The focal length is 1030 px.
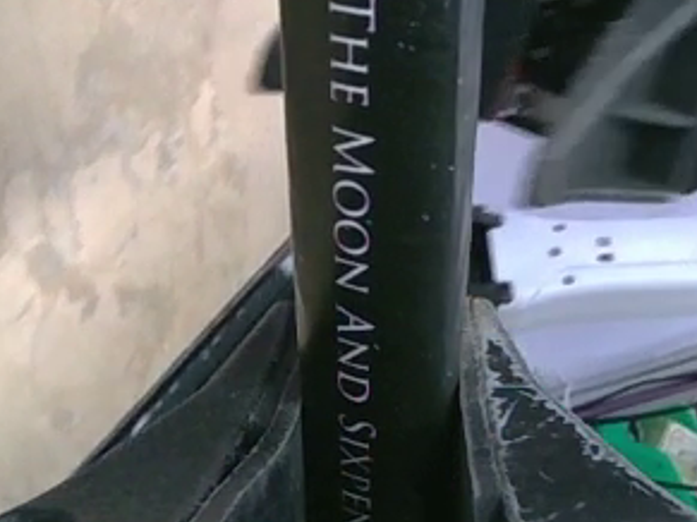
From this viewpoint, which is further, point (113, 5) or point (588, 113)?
point (113, 5)

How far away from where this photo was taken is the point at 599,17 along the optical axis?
0.307 m

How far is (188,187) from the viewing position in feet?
2.124

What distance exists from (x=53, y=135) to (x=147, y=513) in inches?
20.32

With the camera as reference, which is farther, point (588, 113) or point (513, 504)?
point (588, 113)

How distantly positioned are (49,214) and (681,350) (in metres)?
0.514

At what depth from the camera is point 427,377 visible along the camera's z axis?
99mm

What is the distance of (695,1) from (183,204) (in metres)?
0.428

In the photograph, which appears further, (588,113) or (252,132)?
(252,132)

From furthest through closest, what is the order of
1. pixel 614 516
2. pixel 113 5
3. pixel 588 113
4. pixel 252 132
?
pixel 252 132, pixel 113 5, pixel 588 113, pixel 614 516

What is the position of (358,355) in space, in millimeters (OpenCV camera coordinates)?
(1, 9, 98)

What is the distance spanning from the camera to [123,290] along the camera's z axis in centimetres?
57.5

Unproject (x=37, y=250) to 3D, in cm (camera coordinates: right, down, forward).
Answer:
(-15.4, -0.7, 53.5)

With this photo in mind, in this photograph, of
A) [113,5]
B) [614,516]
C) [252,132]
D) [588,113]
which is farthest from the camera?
[252,132]

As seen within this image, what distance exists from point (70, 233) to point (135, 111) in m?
0.106

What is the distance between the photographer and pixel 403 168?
0.087 meters

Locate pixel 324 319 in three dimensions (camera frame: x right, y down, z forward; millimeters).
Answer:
(-2, 5, 98)

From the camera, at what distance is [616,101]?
0.252m

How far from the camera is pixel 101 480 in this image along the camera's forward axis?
0.283 feet

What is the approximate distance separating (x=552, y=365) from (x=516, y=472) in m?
0.806

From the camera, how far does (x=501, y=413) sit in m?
0.099

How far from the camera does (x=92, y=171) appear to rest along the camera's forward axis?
58.4 cm

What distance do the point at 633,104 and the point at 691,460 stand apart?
793mm
